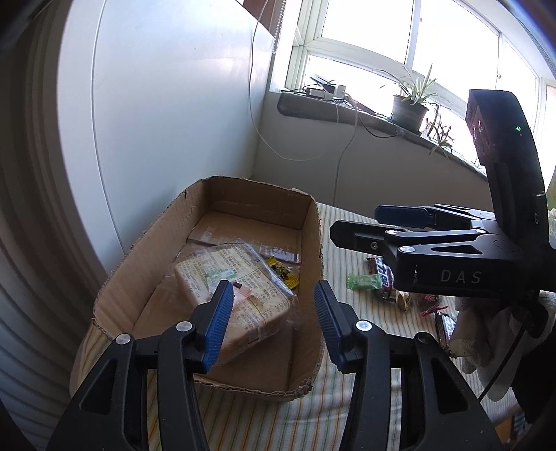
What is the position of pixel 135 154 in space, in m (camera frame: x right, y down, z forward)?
(-0.151, -0.083, 0.188)

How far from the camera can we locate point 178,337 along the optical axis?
68 millimetres

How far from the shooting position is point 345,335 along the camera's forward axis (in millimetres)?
72

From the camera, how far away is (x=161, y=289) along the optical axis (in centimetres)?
19.9

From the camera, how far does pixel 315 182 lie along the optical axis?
0.73 metres

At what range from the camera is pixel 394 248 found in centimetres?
9.3

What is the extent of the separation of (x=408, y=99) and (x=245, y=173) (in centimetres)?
60.8

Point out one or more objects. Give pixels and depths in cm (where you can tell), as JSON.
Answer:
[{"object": "green packet", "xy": [361, 281], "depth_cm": 25.6}, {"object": "potted plant", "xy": [408, 110], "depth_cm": 54.0}, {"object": "yellow candy packet", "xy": [283, 273]}, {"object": "large clear-wrapped biscuit pack", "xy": [236, 273]}, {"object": "open cardboard box", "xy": [311, 242]}]

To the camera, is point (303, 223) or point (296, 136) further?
point (296, 136)

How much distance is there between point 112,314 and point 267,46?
68.9cm

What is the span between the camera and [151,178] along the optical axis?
0.762 feet

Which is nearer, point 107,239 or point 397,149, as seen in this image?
point 107,239

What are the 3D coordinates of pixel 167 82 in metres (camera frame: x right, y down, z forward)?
(-0.128, -0.178, 0.189)

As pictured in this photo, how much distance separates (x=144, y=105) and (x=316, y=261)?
249mm

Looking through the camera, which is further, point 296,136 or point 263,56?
point 296,136

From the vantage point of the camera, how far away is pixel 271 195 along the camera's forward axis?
30.8cm

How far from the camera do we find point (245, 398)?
0.13 metres

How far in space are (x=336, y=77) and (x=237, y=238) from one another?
1365 millimetres
